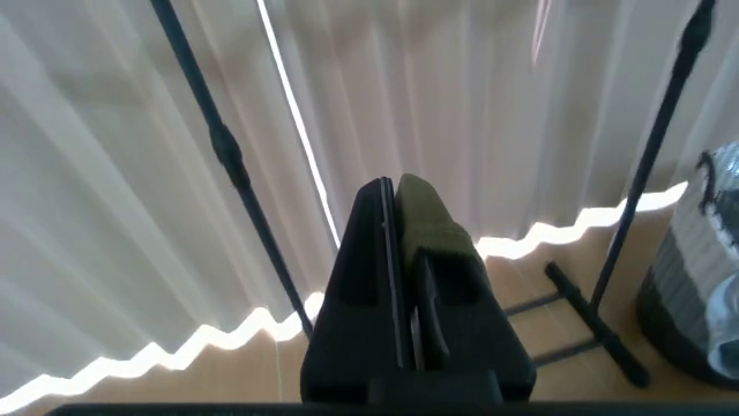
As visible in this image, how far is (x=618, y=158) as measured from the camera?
1155 mm

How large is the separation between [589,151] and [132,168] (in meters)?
1.20

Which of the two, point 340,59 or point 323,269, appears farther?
point 323,269

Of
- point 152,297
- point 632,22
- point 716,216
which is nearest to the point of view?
point 716,216

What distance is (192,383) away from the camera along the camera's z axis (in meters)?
1.17

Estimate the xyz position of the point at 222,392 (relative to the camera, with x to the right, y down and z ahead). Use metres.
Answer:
(-0.438, 0.563, 1.129)

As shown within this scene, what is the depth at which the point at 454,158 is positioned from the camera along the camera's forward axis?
0.99 metres

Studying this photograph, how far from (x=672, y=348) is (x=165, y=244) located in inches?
51.03

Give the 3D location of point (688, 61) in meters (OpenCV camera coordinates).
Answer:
(0.515, -0.231, 0.599)

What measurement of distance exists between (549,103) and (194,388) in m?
1.31

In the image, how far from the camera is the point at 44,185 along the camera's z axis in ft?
2.63

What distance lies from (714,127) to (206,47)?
4.845 feet

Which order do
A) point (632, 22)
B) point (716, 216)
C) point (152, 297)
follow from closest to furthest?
point (716, 216) < point (632, 22) < point (152, 297)

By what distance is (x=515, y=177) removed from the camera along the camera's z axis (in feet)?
3.59

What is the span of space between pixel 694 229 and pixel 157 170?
1176 mm

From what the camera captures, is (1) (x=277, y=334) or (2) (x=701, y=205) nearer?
(2) (x=701, y=205)

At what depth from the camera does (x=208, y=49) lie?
0.72 metres

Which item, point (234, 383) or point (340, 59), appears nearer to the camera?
point (340, 59)

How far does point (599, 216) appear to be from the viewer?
51.17 inches

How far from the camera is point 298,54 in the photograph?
2.395ft

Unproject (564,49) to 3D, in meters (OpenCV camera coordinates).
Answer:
(0.460, -0.367, 0.873)

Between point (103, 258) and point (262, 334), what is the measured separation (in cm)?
53.0

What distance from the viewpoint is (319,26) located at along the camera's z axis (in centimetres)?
73.5
